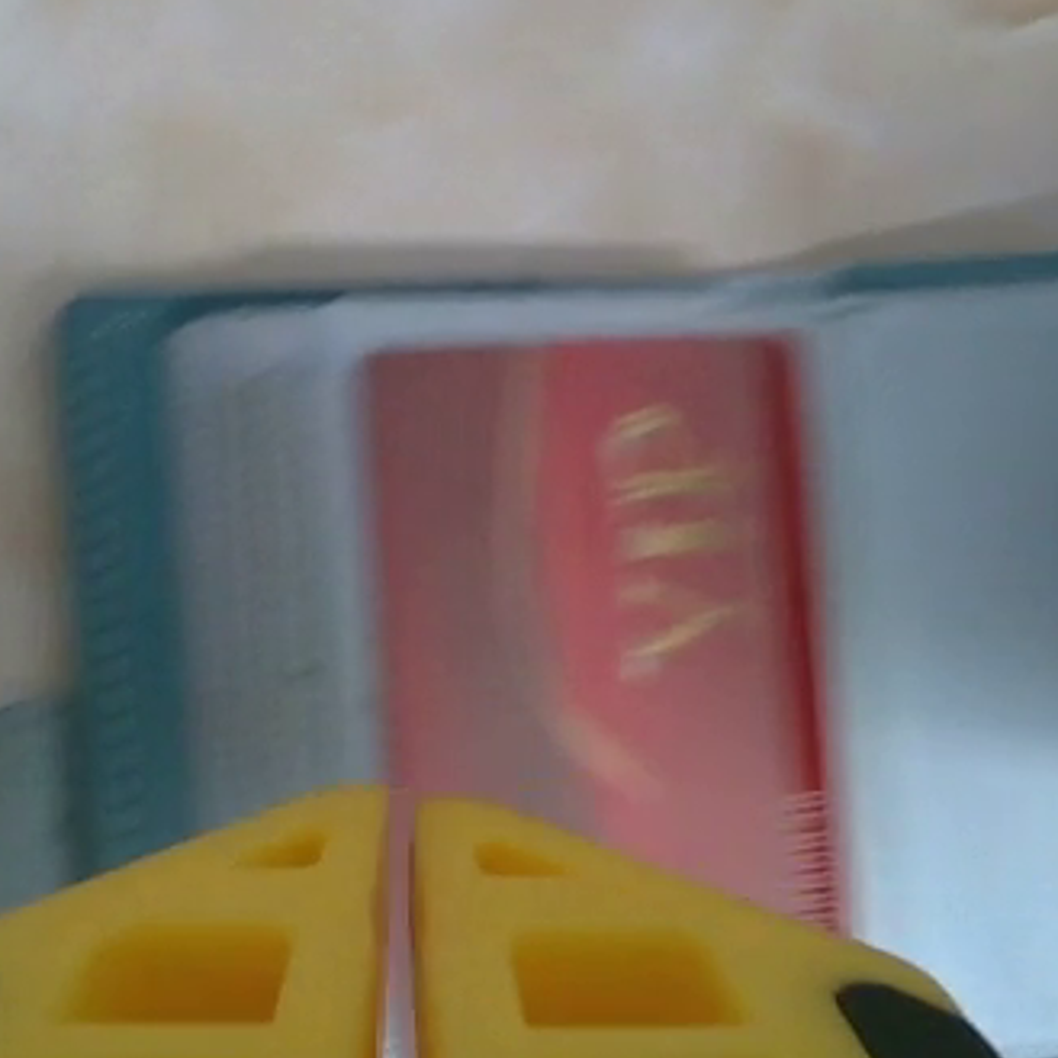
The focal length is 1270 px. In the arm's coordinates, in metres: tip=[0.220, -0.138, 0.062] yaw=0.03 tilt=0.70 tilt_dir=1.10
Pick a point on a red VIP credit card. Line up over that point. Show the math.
Red VIP credit card: at (590, 506)
Going straight down, the gripper lands at: (262, 777)
Gap right in the picture ≈ 0.034 m
Gap up in the picture ≈ 0.029 m
Picture right, in the arm's axes = (cos(yaw), sin(yaw)) = (cos(0.03), sin(0.03)) = (1.000, 0.030)
Picture up, in the arm's axes = (-sin(yaw), cos(yaw)) = (-0.030, 1.000)
Move = gap right * picture right + gap up * picture up = 0.034 * (1.000, 0.030) + 0.029 * (-0.030, 1.000) = (0.033, 0.030) m
New position = tip + move = (0.220, -0.138) + (0.033, 0.030) = (0.253, -0.108) m
Distance to move = sqrt(0.033^2 + 0.030^2) = 0.045 m
Lined up to begin with (within 0.02 m)? 0.045 >= 0.02, so no
